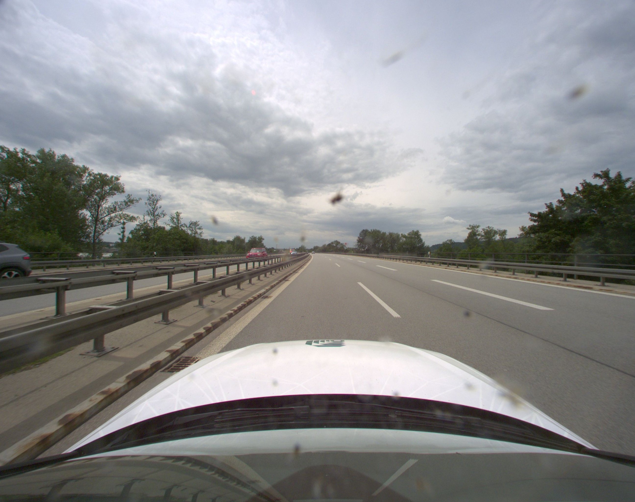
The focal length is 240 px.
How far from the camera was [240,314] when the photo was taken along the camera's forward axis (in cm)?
583

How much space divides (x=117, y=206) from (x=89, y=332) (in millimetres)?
85003

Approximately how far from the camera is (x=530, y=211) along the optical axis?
2221cm

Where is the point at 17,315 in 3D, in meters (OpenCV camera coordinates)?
(-4.91, 1.05, 3.83)

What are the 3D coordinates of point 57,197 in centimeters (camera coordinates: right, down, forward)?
(-4880, -939, 4381)

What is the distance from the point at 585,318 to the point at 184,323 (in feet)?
26.4

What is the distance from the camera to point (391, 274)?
569 inches

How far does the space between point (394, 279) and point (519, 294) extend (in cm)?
527

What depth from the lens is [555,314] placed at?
17.0 feet

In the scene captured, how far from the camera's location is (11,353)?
2.07 m

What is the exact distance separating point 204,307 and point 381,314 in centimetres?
423

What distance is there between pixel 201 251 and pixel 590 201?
85411 mm

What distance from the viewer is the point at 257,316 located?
5651 mm

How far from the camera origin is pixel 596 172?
64.6ft

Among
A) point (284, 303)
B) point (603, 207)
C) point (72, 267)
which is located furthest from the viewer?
point (603, 207)

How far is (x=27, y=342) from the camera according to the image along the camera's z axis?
86.2 inches

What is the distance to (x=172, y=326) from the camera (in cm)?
438

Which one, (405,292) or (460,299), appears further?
(405,292)

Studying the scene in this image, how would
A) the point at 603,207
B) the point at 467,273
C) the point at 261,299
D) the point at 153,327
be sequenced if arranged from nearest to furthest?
the point at 153,327 → the point at 261,299 → the point at 467,273 → the point at 603,207

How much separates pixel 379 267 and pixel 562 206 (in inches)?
740

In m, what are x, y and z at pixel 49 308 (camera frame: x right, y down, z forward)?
(-5.01, 1.07, 4.37)

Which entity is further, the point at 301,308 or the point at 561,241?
the point at 561,241
